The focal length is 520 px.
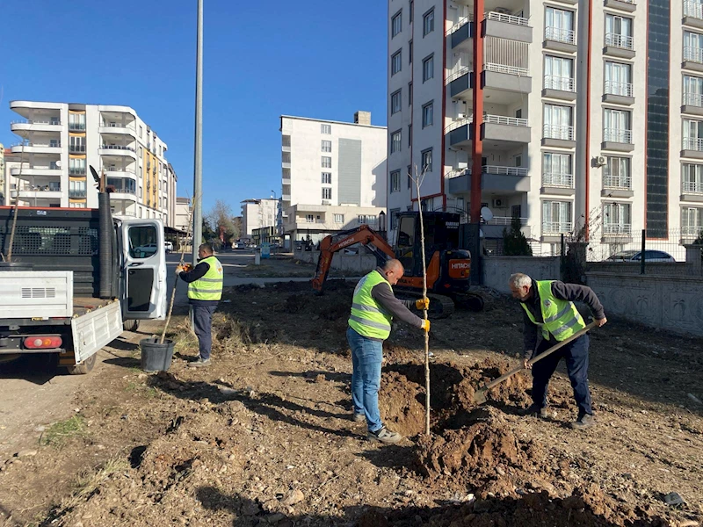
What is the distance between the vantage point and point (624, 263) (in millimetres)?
14352

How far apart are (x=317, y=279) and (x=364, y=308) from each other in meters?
10.1

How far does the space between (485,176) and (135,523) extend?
25.4 m

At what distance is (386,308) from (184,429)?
2.19 meters

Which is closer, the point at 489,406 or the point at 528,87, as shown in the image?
the point at 489,406

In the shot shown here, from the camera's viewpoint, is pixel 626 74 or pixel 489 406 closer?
pixel 489 406

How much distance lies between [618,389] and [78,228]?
27.1 ft

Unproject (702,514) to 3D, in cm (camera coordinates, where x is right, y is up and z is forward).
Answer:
(245, -175, 362)

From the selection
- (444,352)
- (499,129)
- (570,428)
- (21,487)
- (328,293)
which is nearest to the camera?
(21,487)

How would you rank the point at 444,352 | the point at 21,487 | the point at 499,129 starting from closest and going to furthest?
the point at 21,487, the point at 444,352, the point at 499,129

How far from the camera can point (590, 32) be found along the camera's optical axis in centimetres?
2834

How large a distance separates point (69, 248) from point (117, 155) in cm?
5883

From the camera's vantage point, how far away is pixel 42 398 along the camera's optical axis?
6.22 meters

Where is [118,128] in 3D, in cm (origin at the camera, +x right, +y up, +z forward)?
(-2737, 1583, 6078)

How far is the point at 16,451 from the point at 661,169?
34448 mm

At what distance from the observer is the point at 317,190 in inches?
2616

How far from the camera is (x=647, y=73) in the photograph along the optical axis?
98.5ft

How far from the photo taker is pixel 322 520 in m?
3.50

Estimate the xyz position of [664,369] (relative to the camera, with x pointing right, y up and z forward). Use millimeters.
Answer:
(5041, -1704, 8336)

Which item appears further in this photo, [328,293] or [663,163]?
[663,163]

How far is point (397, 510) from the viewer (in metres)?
3.49

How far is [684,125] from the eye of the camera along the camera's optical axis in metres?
31.1

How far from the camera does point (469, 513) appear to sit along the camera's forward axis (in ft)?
10.6
